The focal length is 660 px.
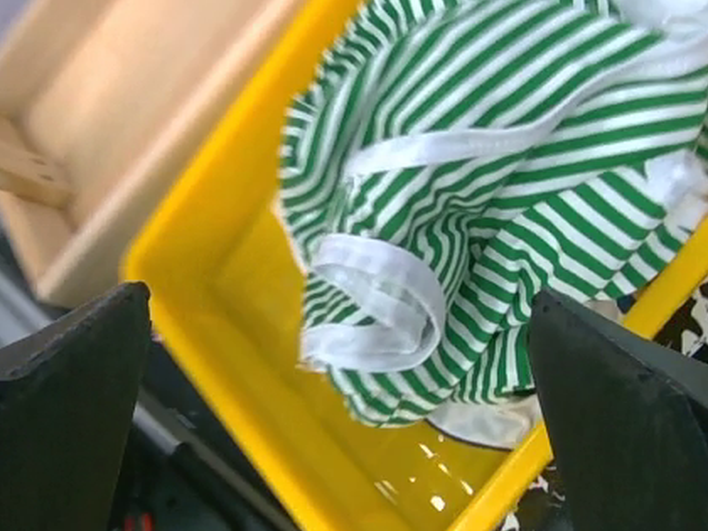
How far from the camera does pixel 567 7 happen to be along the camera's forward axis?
247 mm

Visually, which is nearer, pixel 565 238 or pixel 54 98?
pixel 565 238

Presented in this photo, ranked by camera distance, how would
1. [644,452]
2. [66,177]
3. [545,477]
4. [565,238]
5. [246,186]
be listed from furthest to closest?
[66,177] > [246,186] > [545,477] > [565,238] > [644,452]

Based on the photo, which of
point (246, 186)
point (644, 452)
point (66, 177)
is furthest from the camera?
point (66, 177)

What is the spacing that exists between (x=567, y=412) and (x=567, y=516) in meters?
0.212

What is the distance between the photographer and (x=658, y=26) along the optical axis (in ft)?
0.852

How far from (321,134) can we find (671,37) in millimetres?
141

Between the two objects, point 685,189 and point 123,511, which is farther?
point 123,511

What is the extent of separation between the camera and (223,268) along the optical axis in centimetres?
42.2

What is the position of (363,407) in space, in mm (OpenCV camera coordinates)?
(4, 62, 297)

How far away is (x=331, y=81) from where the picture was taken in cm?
28.4

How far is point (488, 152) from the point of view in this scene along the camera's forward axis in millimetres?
237

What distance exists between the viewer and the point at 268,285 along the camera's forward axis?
40.8cm

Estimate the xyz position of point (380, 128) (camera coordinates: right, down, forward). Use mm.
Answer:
(10, -55, 262)

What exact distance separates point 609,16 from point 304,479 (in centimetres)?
23.8

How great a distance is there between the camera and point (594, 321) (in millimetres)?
120

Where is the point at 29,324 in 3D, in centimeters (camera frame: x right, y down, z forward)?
(-25.6, 4.6, 51.7)

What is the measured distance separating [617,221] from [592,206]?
0.010 m

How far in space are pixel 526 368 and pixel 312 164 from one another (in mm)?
121

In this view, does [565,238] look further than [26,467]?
Yes

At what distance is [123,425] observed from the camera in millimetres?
135

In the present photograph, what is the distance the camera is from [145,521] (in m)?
0.403

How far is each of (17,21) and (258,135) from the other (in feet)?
1.061
